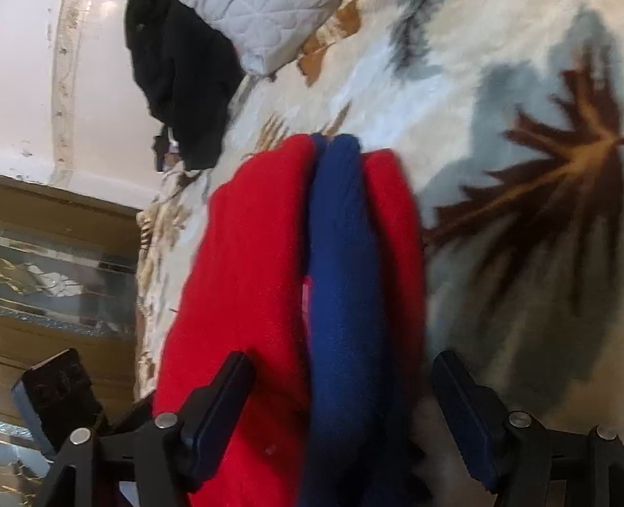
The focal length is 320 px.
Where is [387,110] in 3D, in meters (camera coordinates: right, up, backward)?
(0.042, 0.084, -0.169)

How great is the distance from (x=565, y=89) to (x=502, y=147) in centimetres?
3.8

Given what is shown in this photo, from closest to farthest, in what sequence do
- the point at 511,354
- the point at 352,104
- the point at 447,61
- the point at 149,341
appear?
the point at 511,354, the point at 447,61, the point at 352,104, the point at 149,341

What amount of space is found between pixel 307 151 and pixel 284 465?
14.0cm

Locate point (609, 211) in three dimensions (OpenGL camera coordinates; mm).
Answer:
(92, 15, -67)

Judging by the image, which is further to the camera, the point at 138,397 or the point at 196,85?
the point at 138,397

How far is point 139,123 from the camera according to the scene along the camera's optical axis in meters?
0.961

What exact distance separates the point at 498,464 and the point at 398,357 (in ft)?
0.195

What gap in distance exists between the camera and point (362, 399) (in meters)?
0.095

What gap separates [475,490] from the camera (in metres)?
0.079

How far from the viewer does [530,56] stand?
0.095 meters

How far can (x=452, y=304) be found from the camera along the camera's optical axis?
0.111m

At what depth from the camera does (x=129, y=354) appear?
1.110 m

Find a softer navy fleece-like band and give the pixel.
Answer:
[343,277]

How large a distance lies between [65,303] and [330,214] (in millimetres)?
1357

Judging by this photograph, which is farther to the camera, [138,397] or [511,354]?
[138,397]

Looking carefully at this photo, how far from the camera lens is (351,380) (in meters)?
0.098

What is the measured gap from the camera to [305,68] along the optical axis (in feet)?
0.890
